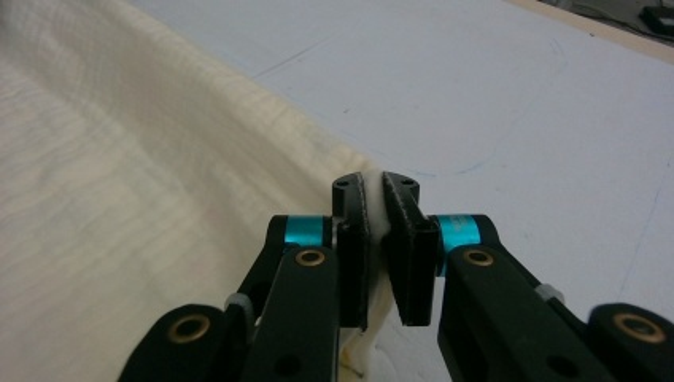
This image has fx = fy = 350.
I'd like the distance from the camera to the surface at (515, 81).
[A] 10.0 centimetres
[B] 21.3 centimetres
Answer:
[B] 21.3 centimetres
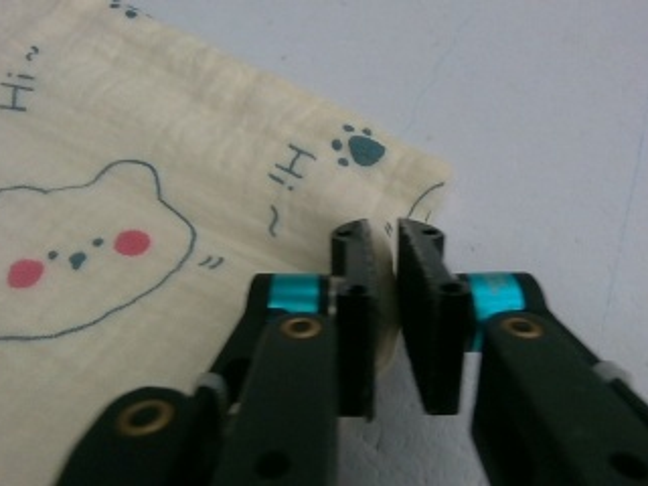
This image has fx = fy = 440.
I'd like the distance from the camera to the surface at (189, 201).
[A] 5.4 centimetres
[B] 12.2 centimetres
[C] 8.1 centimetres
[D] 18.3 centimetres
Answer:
[B] 12.2 centimetres
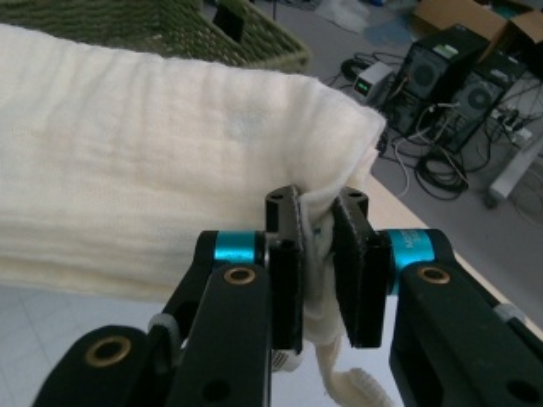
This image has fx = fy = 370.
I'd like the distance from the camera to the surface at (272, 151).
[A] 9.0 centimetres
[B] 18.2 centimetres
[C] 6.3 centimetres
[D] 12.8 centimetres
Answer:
[D] 12.8 centimetres
